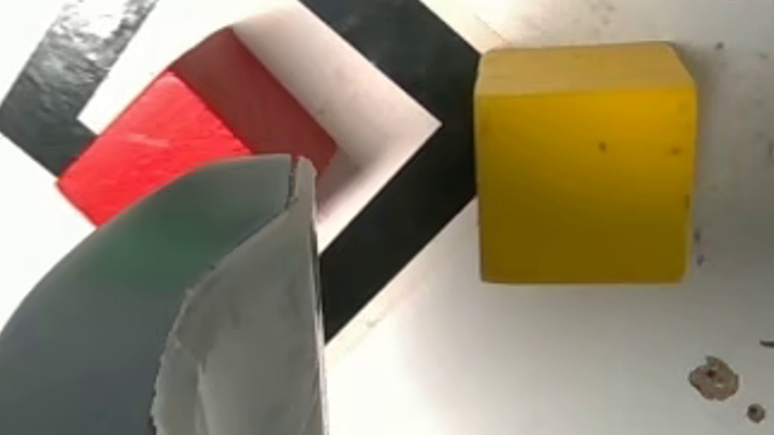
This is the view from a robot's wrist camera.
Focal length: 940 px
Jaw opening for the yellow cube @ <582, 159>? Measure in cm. 4.0 cm
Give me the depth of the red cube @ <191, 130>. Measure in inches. 7.6 in
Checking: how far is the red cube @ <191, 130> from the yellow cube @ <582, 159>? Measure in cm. 7.8 cm
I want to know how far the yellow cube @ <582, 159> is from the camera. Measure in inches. 7.0 in
